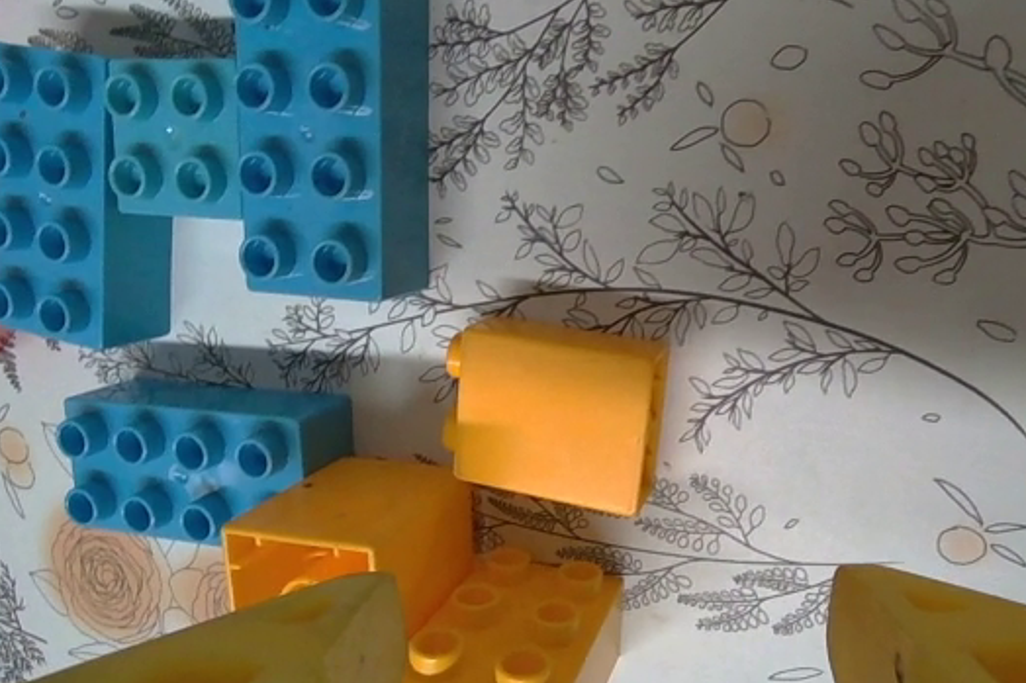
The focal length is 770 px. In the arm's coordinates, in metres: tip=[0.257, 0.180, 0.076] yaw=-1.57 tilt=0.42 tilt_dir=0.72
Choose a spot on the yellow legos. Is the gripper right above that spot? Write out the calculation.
Yellow legos: pixel (562, 415)
Spot straight below the gripper: (702, 448)
Gap right in the picture ≈ -0.024 m
Gap up in the picture ≈ 0.010 m
Picture right, in the arm's axes = (cos(yaw), sin(yaw)) = (cos(-1.57), sin(-1.57)) = (0.001, -1.000)
Picture up, in the arm's axes = (-sin(yaw), cos(yaw)) = (1.000, 0.001)
Move = gap right × picture right + gap up × picture up = -0.024 × (0.001, -1.000) + 0.010 × (1.000, 0.001) = (0.010, 0.024) m
Target = tip + move = (0.257, 0.180) + (0.010, 0.024) = (0.267, 0.204) m
Distance to move = √(0.010² + 0.024²) = 0.026 m
Lined up (within 0.02 m)? 0.026 ≥ 0.02, so no
